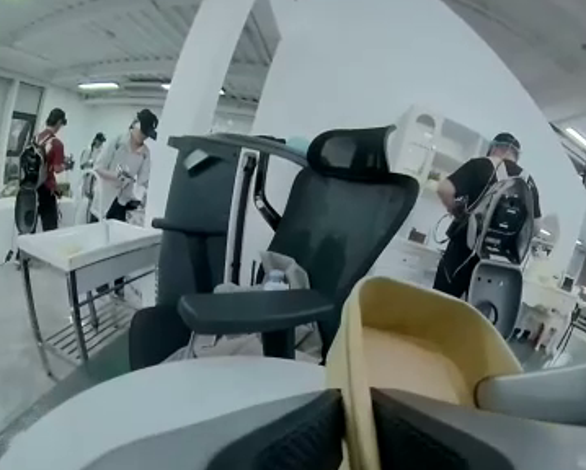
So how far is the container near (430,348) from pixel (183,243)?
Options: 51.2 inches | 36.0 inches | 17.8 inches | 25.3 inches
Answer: 36.0 inches
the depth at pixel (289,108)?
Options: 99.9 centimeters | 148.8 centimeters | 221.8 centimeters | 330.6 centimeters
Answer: 221.8 centimeters
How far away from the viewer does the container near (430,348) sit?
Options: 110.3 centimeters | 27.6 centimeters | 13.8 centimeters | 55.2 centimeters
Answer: 13.8 centimeters
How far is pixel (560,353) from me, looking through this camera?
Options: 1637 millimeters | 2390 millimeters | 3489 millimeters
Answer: 1637 millimeters
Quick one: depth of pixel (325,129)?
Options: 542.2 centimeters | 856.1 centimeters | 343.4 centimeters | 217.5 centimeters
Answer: 217.5 centimeters
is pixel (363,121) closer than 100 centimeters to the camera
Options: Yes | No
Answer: No
